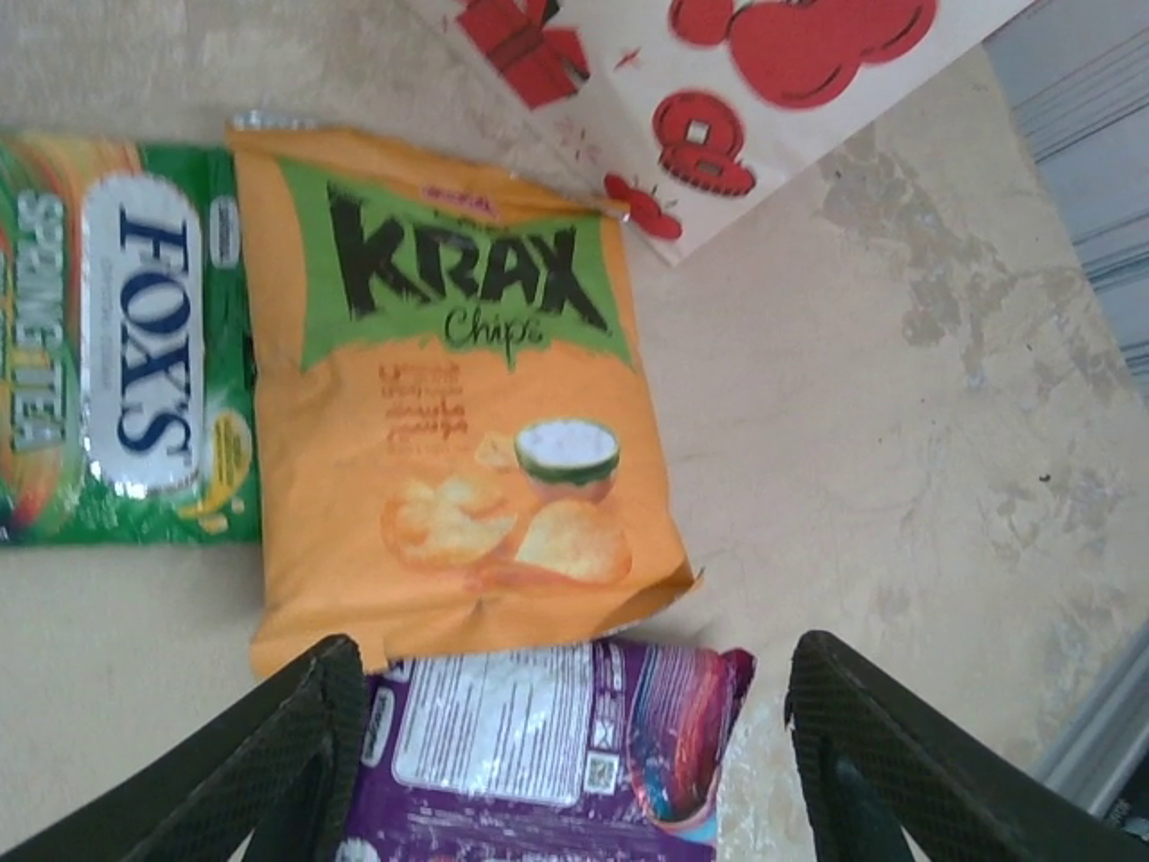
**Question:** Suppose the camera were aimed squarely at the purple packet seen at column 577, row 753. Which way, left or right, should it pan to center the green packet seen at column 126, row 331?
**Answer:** Left.

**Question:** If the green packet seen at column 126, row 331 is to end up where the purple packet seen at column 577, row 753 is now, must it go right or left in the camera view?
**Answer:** Right.

